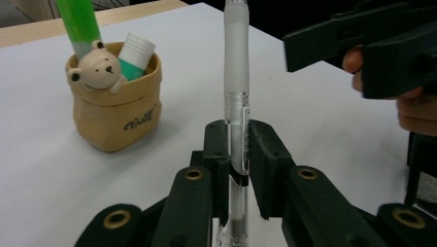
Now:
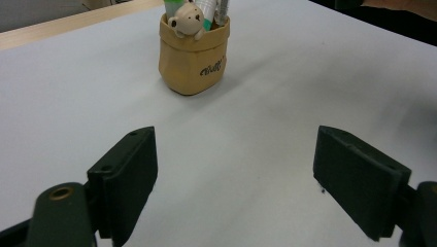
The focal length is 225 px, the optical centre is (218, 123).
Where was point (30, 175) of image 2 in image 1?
out of view
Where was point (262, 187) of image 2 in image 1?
out of view
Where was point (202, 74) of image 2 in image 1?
[127, 128]
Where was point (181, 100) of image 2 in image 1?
[103, 158]
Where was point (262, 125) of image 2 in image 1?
hidden
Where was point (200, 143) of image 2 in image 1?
hidden
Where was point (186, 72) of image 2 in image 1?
[104, 128]
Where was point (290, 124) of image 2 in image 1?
hidden
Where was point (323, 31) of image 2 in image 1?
[271, 64]
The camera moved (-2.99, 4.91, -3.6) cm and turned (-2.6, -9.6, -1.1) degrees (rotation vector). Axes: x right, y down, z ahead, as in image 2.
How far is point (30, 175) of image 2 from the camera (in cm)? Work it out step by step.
Match in image 1: out of view, so can't triangulate
Estimated depth ≈ 18.9 cm
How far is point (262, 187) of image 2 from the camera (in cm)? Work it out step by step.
Match in image 1: out of view, so can't triangulate
Estimated depth ≈ 20.2 cm
